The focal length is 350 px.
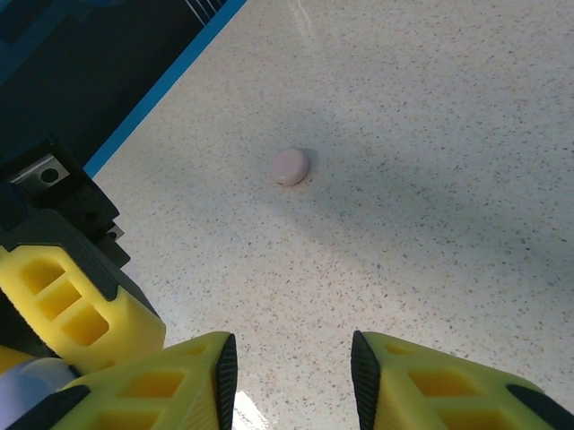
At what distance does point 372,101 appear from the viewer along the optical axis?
43.4 centimetres

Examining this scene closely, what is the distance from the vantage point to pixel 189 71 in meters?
0.653

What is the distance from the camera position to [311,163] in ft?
1.417

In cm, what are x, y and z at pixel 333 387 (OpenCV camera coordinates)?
(4.0, 15.1, 31.1)

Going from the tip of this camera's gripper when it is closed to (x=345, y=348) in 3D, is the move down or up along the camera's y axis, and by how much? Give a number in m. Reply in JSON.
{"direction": "down", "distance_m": 0.084}

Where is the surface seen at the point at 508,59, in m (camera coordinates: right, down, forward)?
(0.240, -0.174, 0.379)

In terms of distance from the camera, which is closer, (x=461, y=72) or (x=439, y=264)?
(x=439, y=264)

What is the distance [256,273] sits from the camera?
39.8 cm

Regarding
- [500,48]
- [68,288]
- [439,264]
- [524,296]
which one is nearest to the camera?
[68,288]

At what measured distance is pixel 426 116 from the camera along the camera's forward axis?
1.287ft

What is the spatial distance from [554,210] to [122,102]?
71.1 cm

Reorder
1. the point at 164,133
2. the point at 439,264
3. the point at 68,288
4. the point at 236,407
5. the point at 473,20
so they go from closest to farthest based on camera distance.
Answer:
1. the point at 68,288
2. the point at 439,264
3. the point at 236,407
4. the point at 473,20
5. the point at 164,133

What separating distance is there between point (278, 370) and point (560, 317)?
240mm

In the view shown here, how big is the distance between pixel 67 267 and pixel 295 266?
285mm

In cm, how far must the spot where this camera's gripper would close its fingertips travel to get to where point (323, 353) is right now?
25.4

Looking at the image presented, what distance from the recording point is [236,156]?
49.5 cm

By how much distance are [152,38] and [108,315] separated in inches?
27.80

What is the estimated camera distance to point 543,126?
33.2cm

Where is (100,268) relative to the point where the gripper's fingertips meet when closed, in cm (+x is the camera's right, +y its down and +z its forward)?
(-6.1, -1.9, 1.7)

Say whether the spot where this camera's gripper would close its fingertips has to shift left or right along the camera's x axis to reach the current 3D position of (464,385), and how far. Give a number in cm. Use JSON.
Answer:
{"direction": "right", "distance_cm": 3.1}

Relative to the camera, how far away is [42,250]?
109mm

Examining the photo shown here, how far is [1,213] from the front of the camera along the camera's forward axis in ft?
0.375

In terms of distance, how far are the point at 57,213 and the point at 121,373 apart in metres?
0.072

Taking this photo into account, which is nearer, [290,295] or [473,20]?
[290,295]

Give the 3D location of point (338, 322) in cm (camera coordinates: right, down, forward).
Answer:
(4.8, 9.9, 33.5)

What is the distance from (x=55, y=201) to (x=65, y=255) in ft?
0.135

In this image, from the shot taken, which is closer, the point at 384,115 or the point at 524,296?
the point at 524,296
